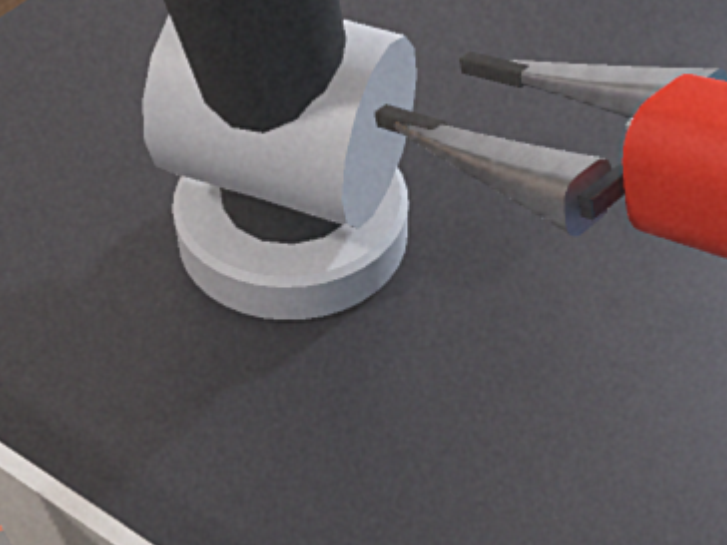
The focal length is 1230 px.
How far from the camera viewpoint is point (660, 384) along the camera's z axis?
2.129ft

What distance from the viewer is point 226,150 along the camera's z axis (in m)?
0.616

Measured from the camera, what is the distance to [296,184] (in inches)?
24.03

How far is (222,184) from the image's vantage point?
64.1 centimetres
